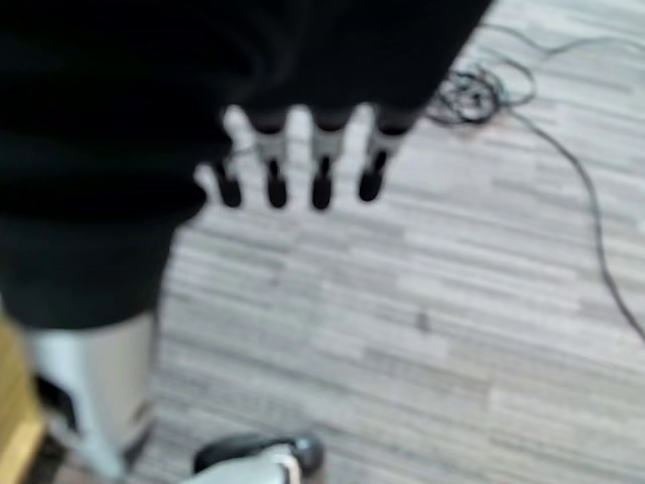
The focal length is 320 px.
The camera is separated from the surface at x=299, y=349 by 55.3 cm.
In this photo, of the surface at x=240, y=197 and the surface at x=278, y=85, the one closer to the camera is the surface at x=278, y=85.
Depth comparison of the surface at x=274, y=97 and the surface at x=621, y=199: the farther is the surface at x=621, y=199.
The surface at x=508, y=96 and the surface at x=240, y=197 are 96.4 cm apart.
